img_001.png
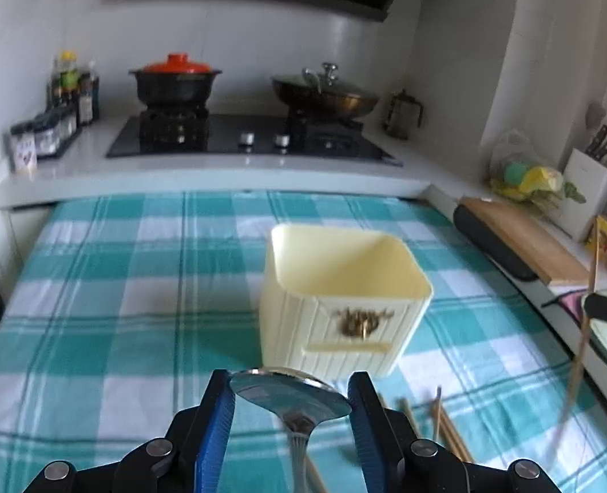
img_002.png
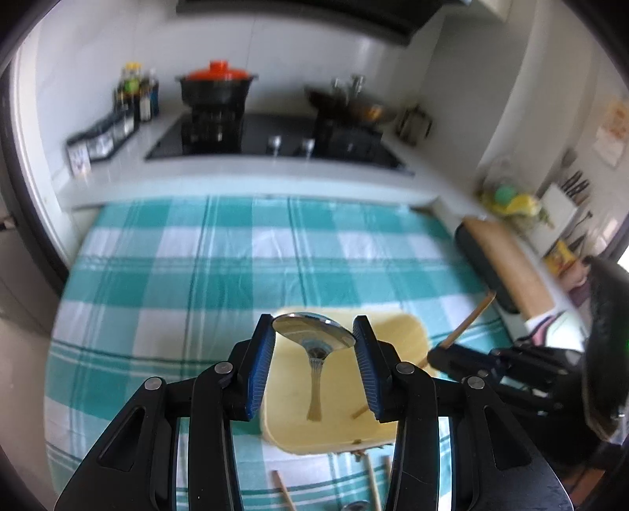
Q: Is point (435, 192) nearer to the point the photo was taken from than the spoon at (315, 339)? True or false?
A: False
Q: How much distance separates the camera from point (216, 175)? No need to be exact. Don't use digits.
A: Forty-five centimetres
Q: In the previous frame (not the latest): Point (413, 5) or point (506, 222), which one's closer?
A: Point (506, 222)
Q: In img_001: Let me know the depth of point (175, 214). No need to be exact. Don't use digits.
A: Sixty-two centimetres
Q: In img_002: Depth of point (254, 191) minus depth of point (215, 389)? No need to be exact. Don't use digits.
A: Forty-three centimetres
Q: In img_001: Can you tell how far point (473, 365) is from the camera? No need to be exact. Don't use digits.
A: Forty-three centimetres
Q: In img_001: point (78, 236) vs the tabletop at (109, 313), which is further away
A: Point (78, 236)
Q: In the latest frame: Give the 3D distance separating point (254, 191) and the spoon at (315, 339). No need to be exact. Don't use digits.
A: Forty-five centimetres
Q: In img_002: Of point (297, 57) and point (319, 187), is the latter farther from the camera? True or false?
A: False
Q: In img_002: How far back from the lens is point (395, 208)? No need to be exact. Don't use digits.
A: Sixty-one centimetres
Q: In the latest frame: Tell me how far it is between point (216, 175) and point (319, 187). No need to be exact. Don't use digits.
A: Twenty-three centimetres
